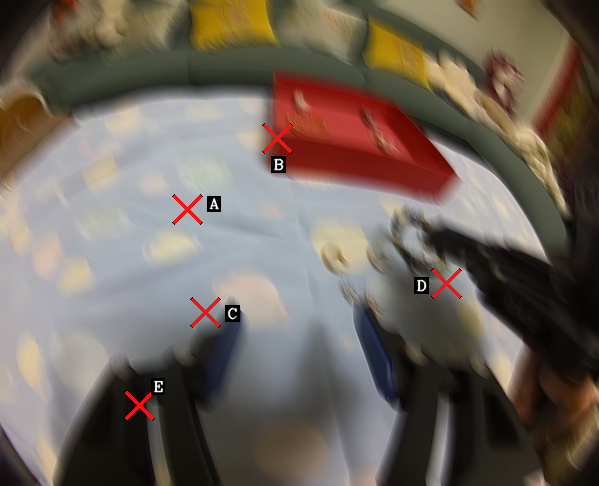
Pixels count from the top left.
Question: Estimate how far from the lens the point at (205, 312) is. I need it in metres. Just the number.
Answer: 0.142

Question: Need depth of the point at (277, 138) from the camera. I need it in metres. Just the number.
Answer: 0.196

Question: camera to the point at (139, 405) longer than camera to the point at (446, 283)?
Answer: No.

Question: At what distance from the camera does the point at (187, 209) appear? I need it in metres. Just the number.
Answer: 0.184

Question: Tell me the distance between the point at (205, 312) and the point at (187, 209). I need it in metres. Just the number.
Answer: 0.095

